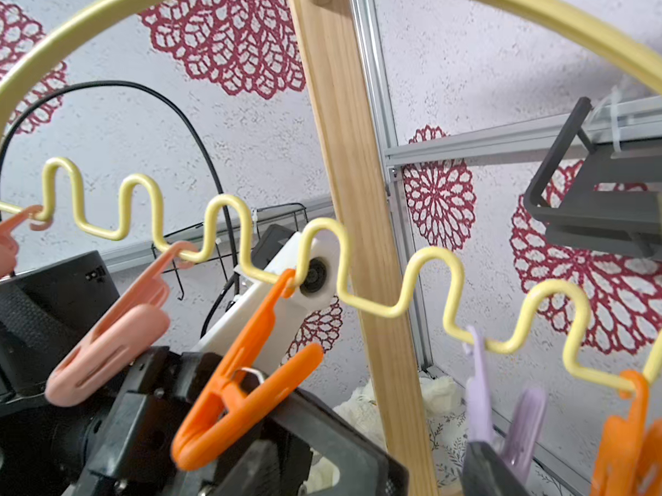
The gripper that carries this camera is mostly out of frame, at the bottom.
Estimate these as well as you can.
In this wrist-cam shot, is the orange clothespin near column 207, row 431 on the left or the right side of the fingers? Use a full sentence.
Answer:
Measured against the claw, the orange clothespin near column 207, row 431 lies left.
Would a 0.31 in advance of the TCP along its approach vector fall short of the orange clothespin near column 207, row 431? True or false?
Answer:
true
